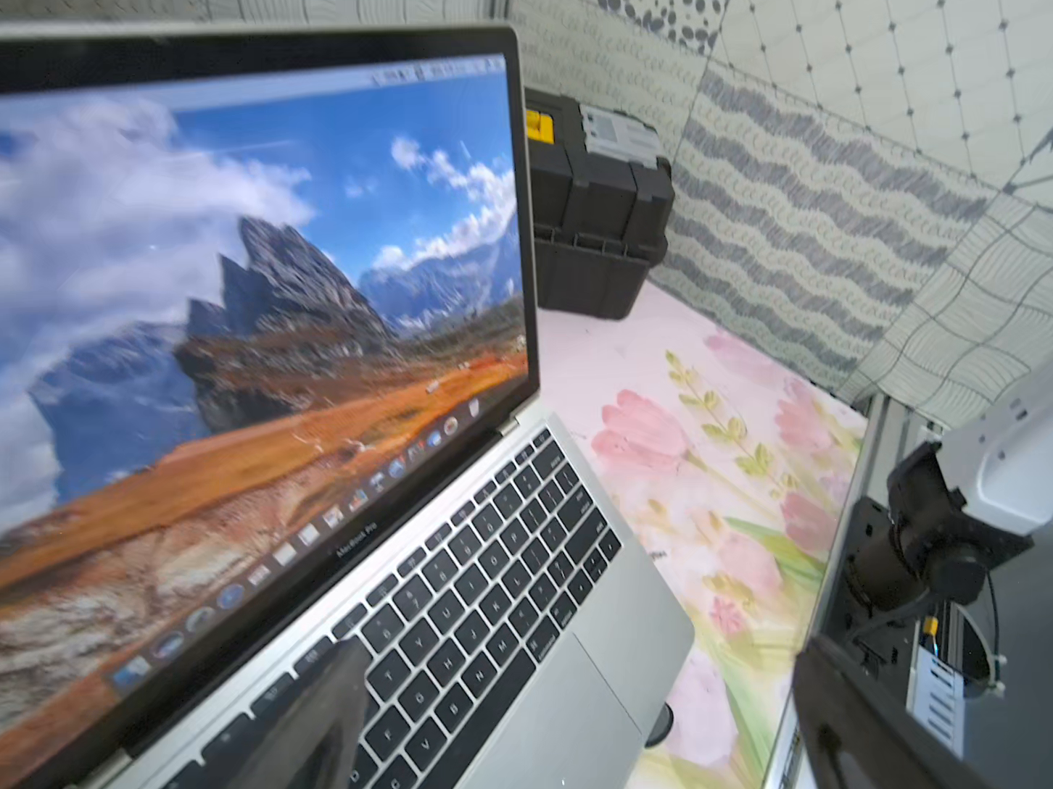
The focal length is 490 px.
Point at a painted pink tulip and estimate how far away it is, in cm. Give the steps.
Location: (810, 525)
Opposite edges: (782, 509), (832, 541)
Apparent span = √((832 − 782)² + (541 − 509)²) = 59 px
True span ≈ 5.5 cm
Distance = focal length × true span / apparent span = 490 × 5.5 / 59 = 45.7 cm
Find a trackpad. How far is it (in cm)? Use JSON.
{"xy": [549, 776], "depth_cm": 28.0}
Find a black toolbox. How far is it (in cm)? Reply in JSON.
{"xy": [602, 196], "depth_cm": 50.3}
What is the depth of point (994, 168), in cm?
49.2
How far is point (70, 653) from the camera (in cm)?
15.5
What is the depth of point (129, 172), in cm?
13.5
